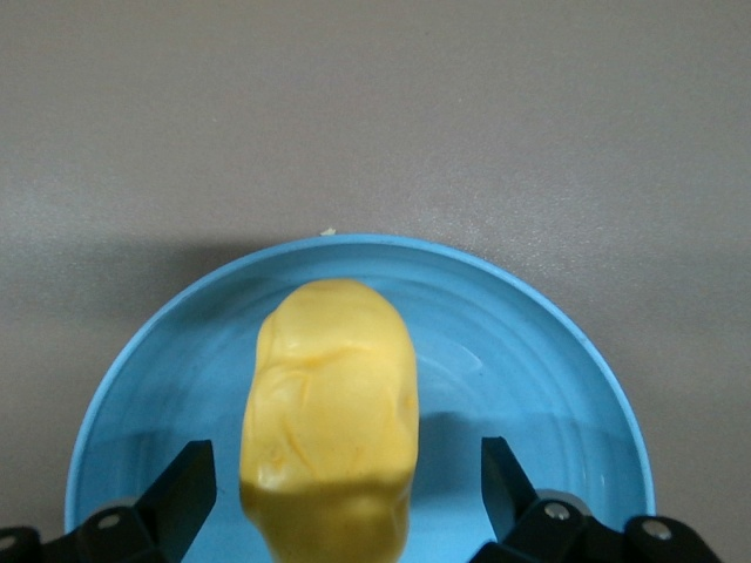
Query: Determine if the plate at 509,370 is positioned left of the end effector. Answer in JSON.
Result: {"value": false}
